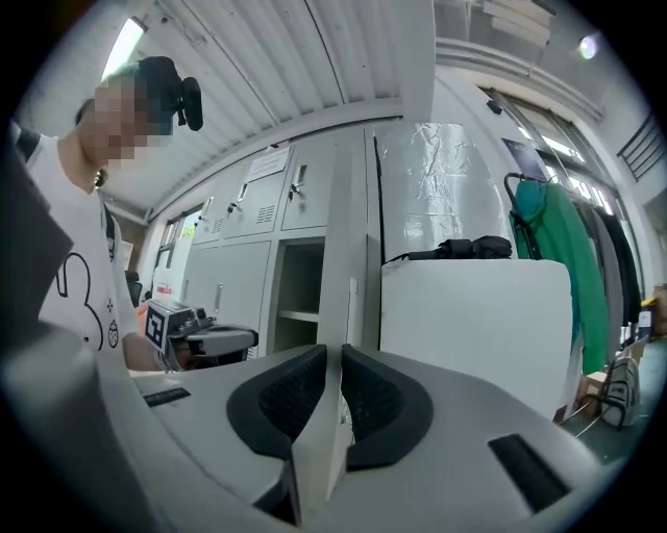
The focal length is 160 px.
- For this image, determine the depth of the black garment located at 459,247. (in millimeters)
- It's about 284 mm away.
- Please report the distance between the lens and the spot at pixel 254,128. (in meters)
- It's about 1.284 m away.
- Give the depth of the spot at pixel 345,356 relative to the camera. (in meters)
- Maybe 0.097 m.
